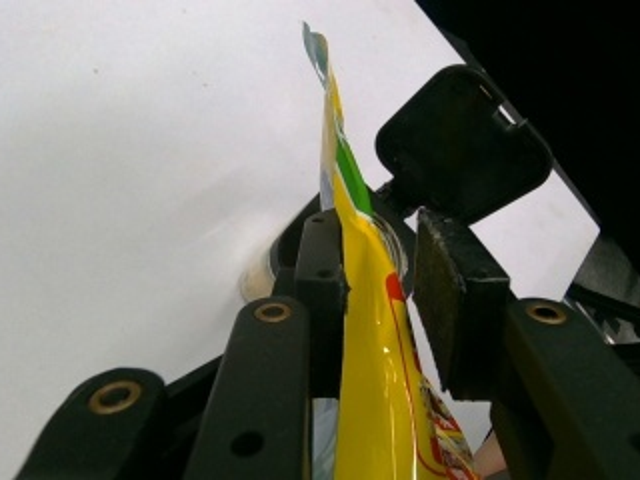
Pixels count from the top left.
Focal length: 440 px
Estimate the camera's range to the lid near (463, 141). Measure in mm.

210 mm

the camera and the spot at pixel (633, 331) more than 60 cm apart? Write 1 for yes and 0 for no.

1

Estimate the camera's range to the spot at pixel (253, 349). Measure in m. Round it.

0.07 m

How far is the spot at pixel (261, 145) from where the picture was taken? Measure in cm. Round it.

32 cm

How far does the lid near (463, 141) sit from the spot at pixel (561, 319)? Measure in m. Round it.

0.16 m

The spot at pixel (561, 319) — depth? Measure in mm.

70 mm

